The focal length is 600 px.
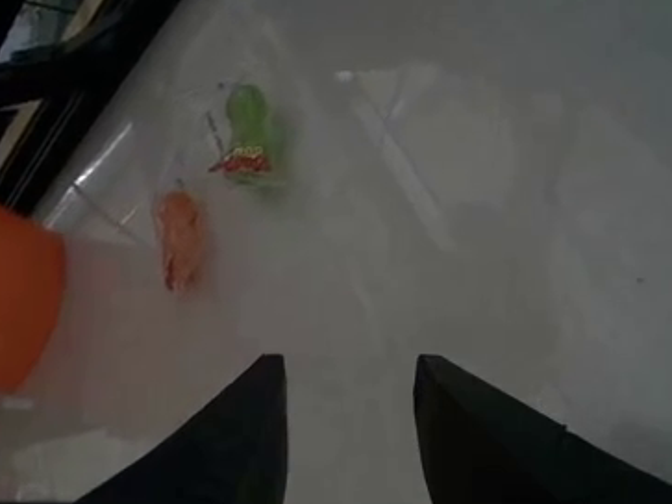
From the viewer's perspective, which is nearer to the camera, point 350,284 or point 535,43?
point 535,43

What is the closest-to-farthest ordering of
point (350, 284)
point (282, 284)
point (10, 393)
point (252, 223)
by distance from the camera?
point (350, 284) < point (282, 284) < point (252, 223) < point (10, 393)

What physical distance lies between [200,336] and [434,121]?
0.128 m

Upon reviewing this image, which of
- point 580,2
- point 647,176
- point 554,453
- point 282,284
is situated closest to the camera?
point 554,453

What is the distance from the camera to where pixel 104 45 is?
37.6 centimetres

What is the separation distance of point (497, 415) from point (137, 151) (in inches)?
12.16

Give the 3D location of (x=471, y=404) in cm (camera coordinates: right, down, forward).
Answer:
(1.8, 2.1, 8.4)

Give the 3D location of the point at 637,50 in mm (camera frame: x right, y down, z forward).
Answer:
(77, -51, 160)

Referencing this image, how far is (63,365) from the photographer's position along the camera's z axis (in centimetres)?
32.6

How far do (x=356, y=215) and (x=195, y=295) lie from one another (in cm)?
9.1

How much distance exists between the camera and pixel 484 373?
0.161 metres

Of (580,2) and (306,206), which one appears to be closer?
(580,2)

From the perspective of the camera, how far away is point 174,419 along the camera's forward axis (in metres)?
0.244

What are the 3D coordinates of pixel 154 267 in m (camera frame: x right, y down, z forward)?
(-0.090, 0.008, 0.292)

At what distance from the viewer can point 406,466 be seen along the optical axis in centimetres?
16.7

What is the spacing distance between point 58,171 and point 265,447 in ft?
1.327

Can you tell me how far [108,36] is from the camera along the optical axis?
375 millimetres

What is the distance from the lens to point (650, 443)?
13.0 cm

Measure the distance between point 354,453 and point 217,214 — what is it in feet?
0.431

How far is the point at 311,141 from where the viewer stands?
239mm

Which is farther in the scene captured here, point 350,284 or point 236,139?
point 236,139

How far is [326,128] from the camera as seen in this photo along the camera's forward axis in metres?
0.235

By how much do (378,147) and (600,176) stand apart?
0.079 m
